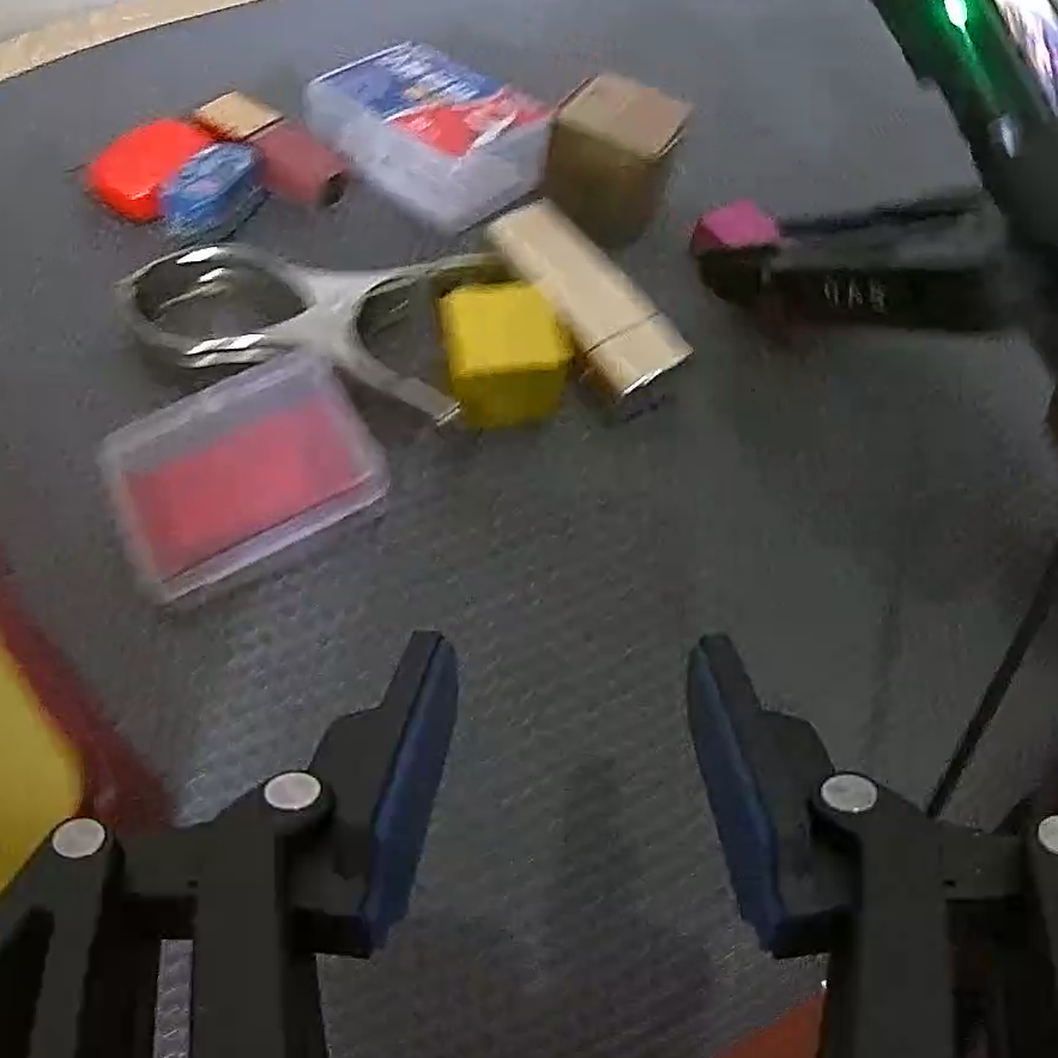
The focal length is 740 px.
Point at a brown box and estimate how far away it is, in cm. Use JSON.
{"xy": [611, 149], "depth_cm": 26.9}
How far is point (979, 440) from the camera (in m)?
0.270
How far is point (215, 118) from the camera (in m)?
0.282
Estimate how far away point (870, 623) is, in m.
0.218
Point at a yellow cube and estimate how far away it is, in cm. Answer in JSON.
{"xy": [505, 344], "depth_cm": 22.6}
